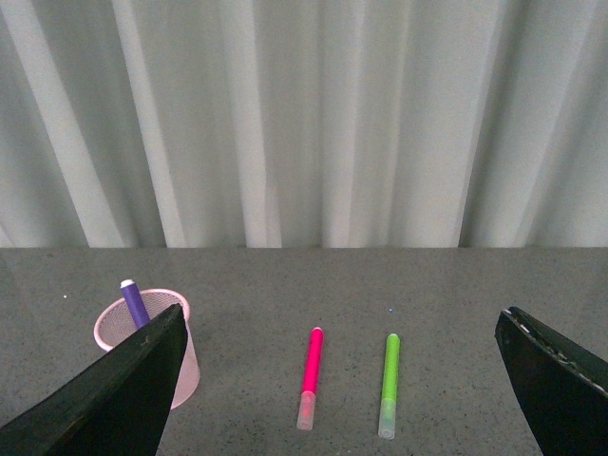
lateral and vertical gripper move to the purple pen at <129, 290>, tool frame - 6.3 in left, 5.4 in down.
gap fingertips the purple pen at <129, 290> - 11.0 in.
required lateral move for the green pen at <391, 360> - Right.
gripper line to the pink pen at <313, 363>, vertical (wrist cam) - 10.8 in down.
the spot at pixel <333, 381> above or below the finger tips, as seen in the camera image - Below.
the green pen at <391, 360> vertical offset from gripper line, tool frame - 10.8 in down.
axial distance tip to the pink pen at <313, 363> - 8.7 in.
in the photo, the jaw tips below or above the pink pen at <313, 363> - Above.
